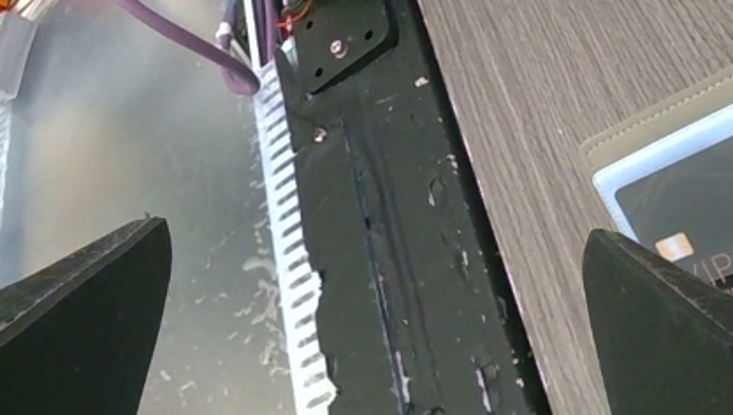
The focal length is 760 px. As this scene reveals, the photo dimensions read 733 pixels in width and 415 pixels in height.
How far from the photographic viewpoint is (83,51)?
2.313 feet

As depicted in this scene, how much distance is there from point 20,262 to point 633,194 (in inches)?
21.86

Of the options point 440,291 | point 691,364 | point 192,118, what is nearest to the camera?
point 691,364

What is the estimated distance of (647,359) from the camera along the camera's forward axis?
4.50 inches

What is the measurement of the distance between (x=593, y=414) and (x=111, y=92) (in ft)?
1.622

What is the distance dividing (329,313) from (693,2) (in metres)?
0.229

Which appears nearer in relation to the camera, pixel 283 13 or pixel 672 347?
pixel 672 347

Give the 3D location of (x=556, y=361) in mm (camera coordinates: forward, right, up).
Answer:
(312, 77, -62)

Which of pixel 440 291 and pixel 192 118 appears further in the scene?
pixel 192 118

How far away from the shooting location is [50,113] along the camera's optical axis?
71.4 cm

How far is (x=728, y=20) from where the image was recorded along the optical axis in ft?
0.990

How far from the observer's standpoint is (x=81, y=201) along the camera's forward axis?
2.035ft

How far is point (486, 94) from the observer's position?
37.6 cm

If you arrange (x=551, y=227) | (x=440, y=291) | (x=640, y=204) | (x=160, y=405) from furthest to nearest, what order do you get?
1. (x=160, y=405)
2. (x=440, y=291)
3. (x=551, y=227)
4. (x=640, y=204)

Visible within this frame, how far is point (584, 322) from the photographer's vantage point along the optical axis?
309 millimetres

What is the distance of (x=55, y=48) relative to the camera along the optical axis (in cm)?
75.3

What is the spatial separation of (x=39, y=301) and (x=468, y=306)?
263mm

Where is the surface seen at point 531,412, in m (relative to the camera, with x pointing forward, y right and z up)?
(0.313, 0.067, -0.083)

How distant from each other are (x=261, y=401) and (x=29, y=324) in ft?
1.086

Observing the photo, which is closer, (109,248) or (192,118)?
(109,248)

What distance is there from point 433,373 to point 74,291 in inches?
10.20

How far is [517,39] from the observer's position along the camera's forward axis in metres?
0.372

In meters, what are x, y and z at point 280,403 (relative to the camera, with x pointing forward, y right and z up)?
(0.405, -0.045, -0.102)
